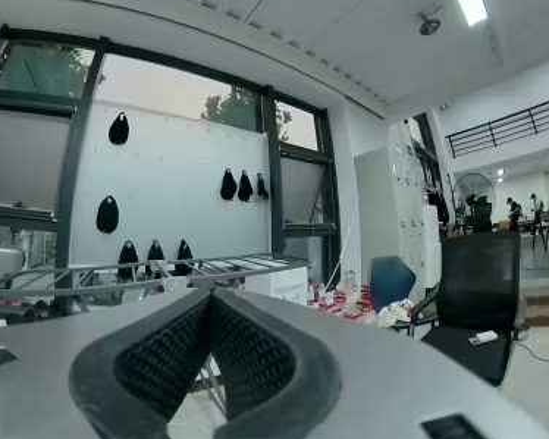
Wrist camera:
how about point (182, 103), is it farther than 3m from the camera
True or false? Answer: False.
What's the depth of point (176, 219) in this frame? Answer: ~1.6m.
Is the separation between point (52, 66) and the camera under 0.5m? True or false? Answer: False.
Of point (358, 65) and point (392, 100), which has the smaller depth? Answer: Point (358, 65).
Depth estimate for point (125, 9), please. Answer: ~0.9m.
